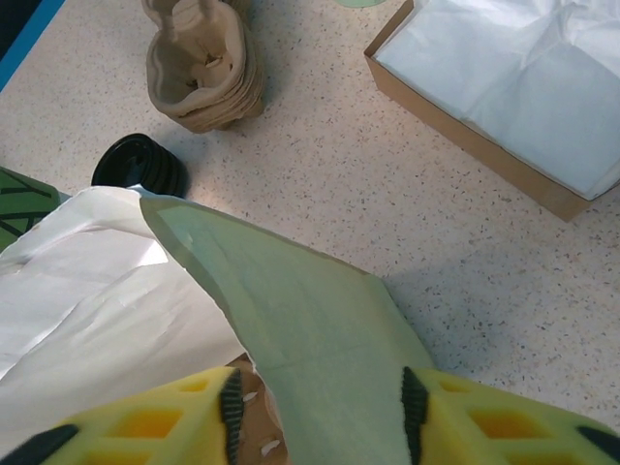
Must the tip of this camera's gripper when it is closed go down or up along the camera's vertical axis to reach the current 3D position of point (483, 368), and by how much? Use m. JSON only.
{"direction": "down", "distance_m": 0.068}

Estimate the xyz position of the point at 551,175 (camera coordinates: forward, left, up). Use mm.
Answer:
(253, -162, 41)

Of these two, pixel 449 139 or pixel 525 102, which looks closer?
pixel 525 102

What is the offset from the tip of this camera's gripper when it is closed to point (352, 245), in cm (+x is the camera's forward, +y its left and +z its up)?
(25.7, -3.6, 2.6)

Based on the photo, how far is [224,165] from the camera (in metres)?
0.42

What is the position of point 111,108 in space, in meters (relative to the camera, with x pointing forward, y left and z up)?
(0.512, 0.272, 0.175)

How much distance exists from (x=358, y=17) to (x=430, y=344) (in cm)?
33.0

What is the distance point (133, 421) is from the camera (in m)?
0.07

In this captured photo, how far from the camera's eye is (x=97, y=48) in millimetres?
547

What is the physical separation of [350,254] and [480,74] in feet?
0.59

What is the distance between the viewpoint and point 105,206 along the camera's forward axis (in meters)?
0.11

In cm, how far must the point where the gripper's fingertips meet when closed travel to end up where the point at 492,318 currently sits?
25.0

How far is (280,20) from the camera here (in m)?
0.43

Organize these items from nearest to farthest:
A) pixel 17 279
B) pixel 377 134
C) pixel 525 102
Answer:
pixel 17 279 < pixel 525 102 < pixel 377 134

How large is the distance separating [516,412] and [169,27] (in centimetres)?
43.8

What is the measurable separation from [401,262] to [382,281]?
24mm

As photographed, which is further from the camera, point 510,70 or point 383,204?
point 383,204

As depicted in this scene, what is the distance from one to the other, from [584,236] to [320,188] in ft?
0.73

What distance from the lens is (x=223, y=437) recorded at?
3.17 inches

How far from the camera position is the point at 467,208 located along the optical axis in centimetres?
31.9

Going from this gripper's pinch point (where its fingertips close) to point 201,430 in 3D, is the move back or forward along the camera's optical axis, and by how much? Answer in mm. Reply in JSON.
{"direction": "back", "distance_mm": 27}

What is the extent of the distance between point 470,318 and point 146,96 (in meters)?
0.46

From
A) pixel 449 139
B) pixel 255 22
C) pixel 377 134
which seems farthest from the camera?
pixel 255 22

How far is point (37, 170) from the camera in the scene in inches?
21.58

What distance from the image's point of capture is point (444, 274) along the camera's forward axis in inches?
12.44

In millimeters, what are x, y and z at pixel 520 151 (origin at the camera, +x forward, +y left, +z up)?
(265, -148, 60)

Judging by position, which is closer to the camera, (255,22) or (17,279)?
(17,279)
